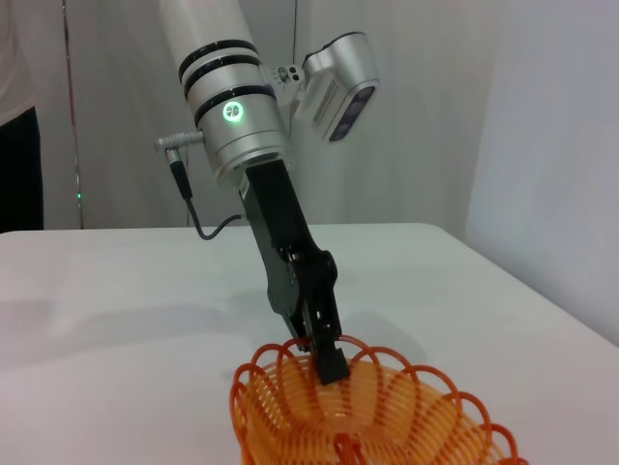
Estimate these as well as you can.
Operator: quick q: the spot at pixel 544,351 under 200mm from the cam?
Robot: No
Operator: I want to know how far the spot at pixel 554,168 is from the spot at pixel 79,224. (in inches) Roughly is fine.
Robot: About 69in, straight-line.
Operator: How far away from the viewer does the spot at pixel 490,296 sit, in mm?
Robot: 676mm, roughly.
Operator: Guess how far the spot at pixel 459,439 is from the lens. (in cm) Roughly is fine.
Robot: The camera is 36cm from the spot at pixel 459,439.
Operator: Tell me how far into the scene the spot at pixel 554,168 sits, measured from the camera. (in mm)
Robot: The spot at pixel 554,168 sits about 736mm away.
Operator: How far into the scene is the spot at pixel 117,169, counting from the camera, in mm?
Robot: Approximately 2042mm.
